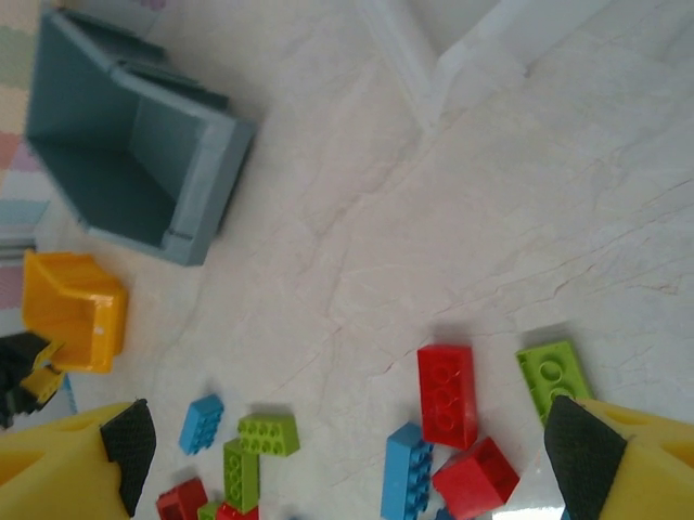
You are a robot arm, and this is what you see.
### Robot self-check: advance 20 cm in gripper direction; still short of the lime green lego at (550, 367)?
no

### What lateral correction lines the TCP up with the lime green lego at (550, 367)? Measure in centimetres.
right 12.1

### Along the approach vector, what's the offset from the TCP to the small lime-green plastic studded brick at (266, 433)? Measure in centimetres. Just the number.
21.8

